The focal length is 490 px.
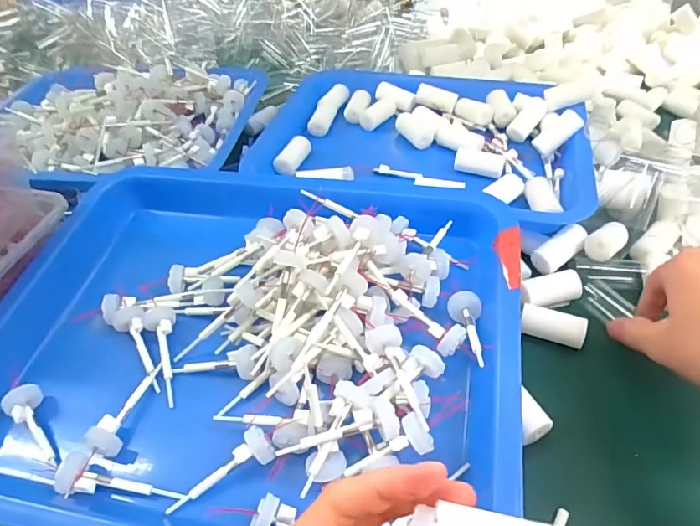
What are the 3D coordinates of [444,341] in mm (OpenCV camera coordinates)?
(56, 46, 288)

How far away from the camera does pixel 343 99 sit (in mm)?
517

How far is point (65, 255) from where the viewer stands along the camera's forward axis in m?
0.36

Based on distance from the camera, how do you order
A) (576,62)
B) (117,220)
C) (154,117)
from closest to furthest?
(117,220), (154,117), (576,62)

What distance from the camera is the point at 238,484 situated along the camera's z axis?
0.864 feet

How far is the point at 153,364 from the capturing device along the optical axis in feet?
1.03

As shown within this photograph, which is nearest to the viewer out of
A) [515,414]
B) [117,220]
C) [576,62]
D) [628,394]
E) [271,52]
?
[515,414]

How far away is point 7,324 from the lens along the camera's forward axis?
12.50 inches

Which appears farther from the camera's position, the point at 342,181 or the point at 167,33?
the point at 167,33

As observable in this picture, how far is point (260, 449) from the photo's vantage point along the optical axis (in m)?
0.26

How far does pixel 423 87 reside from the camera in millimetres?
501

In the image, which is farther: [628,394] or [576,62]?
[576,62]

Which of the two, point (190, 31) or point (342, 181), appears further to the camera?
point (190, 31)

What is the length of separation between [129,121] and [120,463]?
31.1 cm

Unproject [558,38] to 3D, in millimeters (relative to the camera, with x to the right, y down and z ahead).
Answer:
(259, -278, 605)

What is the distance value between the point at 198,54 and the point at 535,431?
2.091ft

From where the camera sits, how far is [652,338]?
26.3 cm

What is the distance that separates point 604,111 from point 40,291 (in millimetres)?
515

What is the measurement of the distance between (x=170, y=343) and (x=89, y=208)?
14.1 centimetres

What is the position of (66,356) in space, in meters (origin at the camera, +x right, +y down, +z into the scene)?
(-0.193, 0.063, 0.332)

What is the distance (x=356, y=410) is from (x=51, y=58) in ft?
2.13

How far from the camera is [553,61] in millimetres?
552

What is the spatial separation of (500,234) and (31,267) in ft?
1.06
